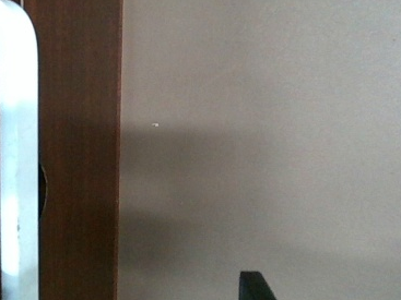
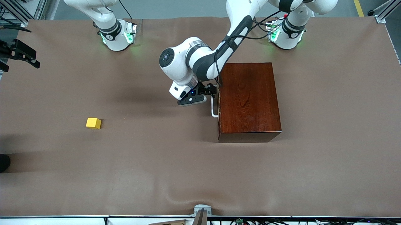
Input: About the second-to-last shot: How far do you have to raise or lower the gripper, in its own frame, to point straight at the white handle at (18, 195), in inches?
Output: Up: 1.7 in
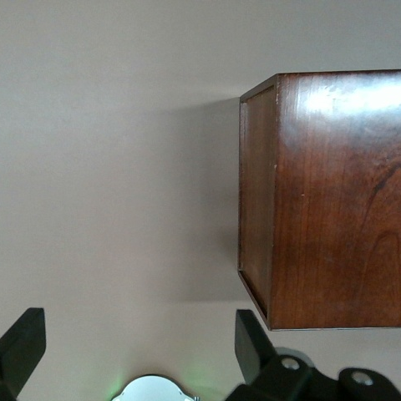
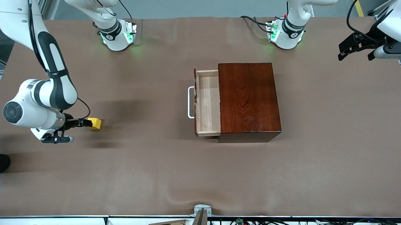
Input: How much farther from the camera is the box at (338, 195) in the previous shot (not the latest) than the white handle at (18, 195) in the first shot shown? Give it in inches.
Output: 10.9 in
